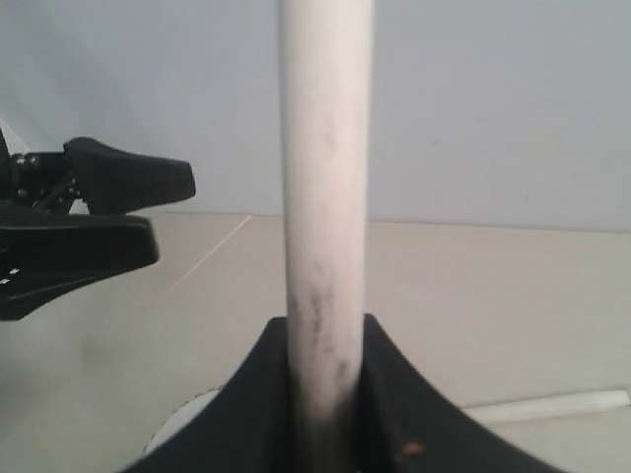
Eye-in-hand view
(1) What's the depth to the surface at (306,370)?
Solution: Approximately 8.6 cm.
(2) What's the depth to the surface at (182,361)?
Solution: Approximately 67.0 cm.
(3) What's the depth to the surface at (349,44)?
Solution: Approximately 6.8 cm.
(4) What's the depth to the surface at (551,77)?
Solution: Approximately 43.2 cm.
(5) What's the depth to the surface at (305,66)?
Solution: Approximately 6.9 cm.
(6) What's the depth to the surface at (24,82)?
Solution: Approximately 106.6 cm.
